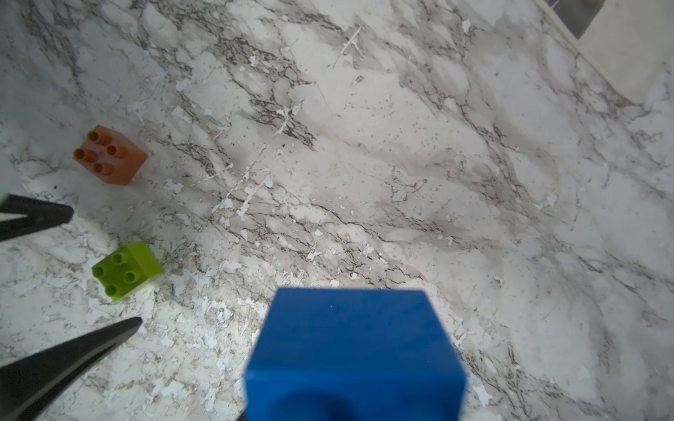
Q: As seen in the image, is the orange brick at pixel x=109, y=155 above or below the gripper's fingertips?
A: Above.
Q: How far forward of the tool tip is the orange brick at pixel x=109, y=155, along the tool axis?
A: Around 4.6 in.
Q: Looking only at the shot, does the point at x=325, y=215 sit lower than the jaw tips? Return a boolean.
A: False.
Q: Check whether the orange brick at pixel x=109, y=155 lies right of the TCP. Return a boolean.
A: False
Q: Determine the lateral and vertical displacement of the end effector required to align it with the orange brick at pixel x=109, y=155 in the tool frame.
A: 7.1 in to the left, then 1.6 in up.
